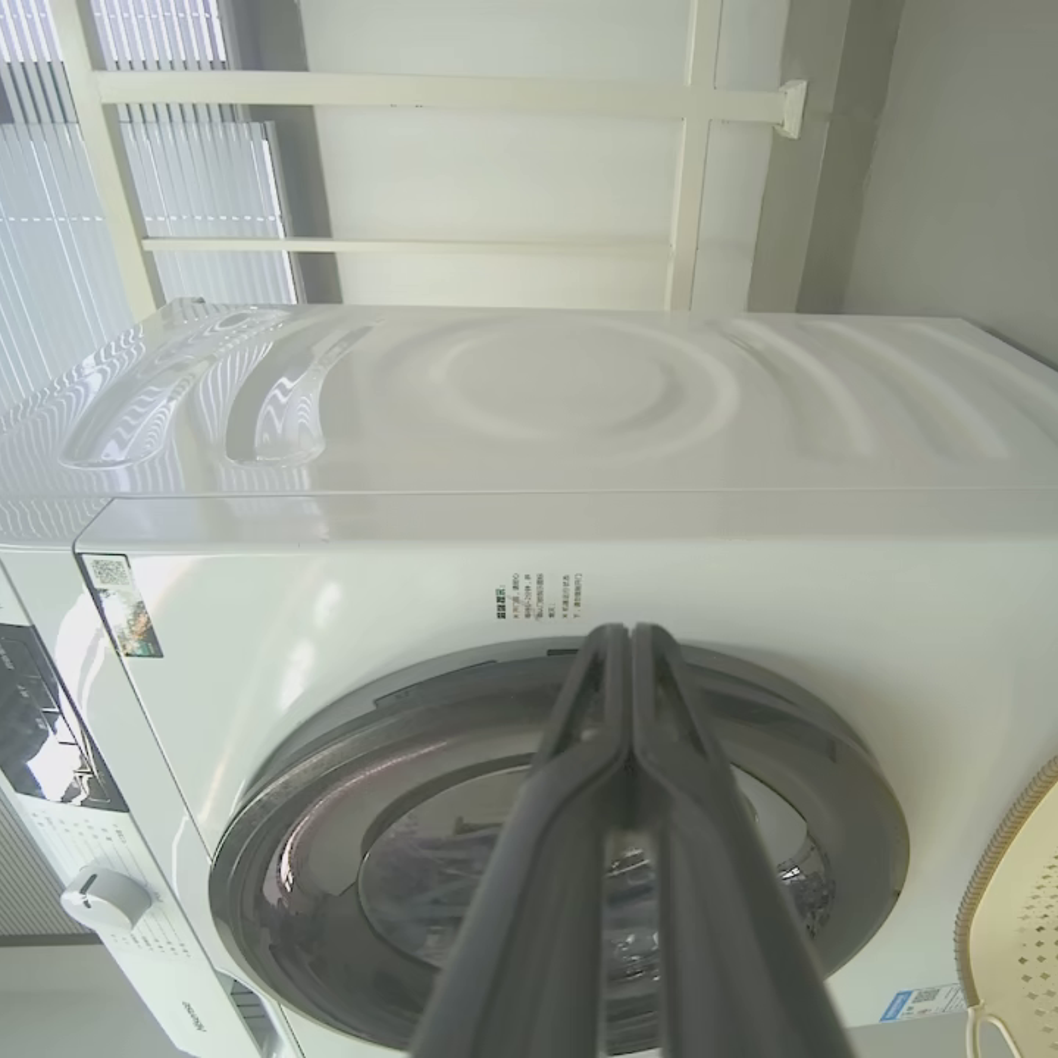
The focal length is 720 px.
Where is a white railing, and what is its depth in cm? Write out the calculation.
Location: (692, 100)
Edge pixels: (88, 158), (706, 158)
Size in pixels = 706 - 88 = 618 px
True size ≈ 90.7 cm
Distance = focal length × true size / size in pixels = 720 × 90.7 / 618 = 105.7 cm
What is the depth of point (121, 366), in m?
0.569
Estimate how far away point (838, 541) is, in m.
0.398
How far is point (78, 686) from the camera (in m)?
0.408
